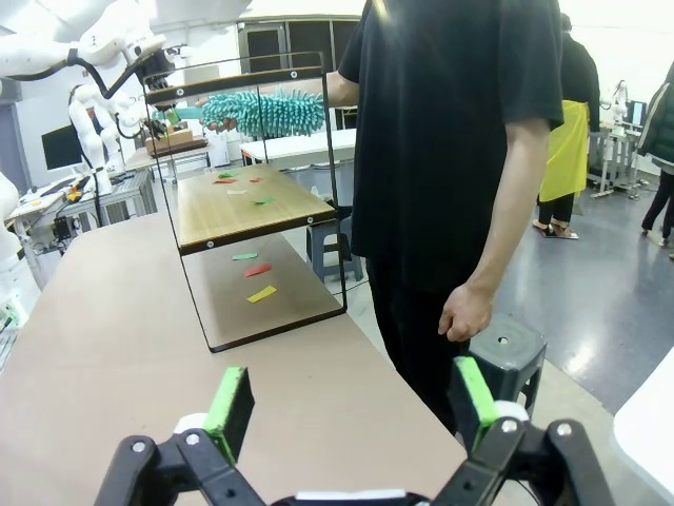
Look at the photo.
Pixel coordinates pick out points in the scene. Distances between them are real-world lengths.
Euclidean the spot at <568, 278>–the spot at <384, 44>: 92.4 in
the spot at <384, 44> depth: 22.3 in
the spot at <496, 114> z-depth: 19.0 in
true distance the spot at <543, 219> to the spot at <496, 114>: 115.6 in
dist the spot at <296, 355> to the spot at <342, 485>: 8.0 in
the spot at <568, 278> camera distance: 90.2 in
